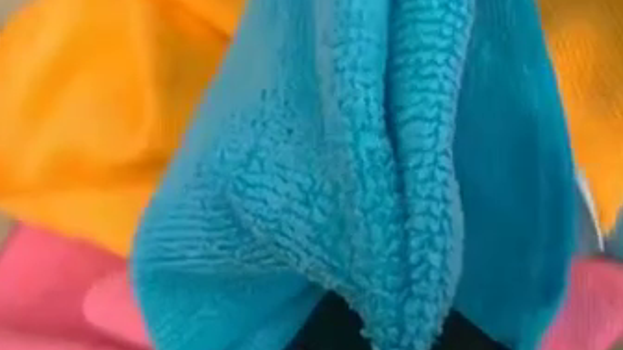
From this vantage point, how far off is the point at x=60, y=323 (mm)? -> 208 millimetres or so.
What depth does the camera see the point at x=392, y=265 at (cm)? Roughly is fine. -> Depth: 8 centimetres.
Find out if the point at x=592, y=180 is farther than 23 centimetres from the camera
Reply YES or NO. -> NO
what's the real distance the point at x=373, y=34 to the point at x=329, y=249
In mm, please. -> My estimate is 31 millimetres.
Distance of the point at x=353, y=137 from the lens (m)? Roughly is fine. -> Looks like 0.08 metres.
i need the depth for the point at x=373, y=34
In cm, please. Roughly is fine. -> Estimated at 9 centimetres.
